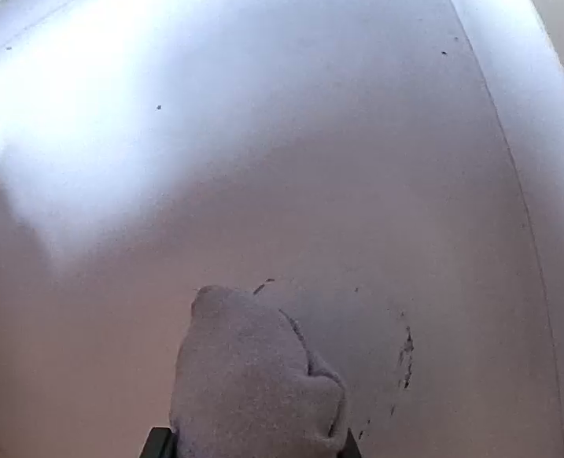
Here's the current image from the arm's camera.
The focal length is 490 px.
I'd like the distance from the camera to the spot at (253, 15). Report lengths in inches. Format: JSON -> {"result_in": 8.2}
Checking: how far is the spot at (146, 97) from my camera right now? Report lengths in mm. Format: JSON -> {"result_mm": 217}
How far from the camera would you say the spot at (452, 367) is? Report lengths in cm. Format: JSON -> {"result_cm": 16.4}
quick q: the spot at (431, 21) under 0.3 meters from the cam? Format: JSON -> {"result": true}
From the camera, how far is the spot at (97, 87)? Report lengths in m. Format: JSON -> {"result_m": 0.226}
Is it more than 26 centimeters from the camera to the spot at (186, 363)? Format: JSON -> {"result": false}
